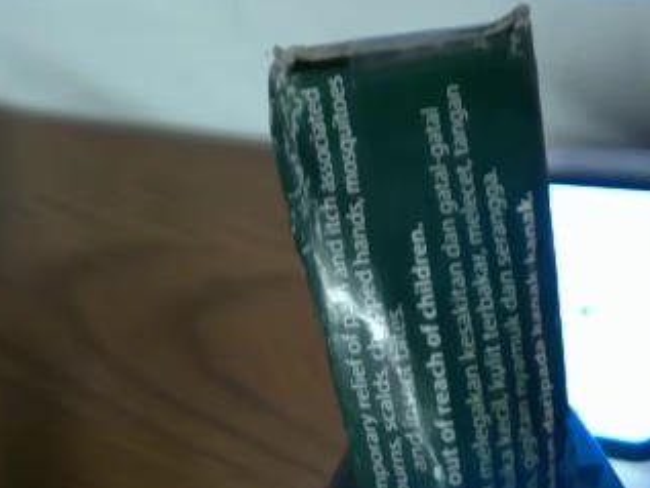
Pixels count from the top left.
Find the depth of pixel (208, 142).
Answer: Close to 40.1 cm.
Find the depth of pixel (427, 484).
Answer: Close to 6.0 cm.
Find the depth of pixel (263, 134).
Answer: Close to 38.4 cm.
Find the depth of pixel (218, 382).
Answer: Close to 32.4 cm.
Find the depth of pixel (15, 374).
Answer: Close to 37.2 cm.
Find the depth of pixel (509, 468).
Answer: Close to 6.0 cm.
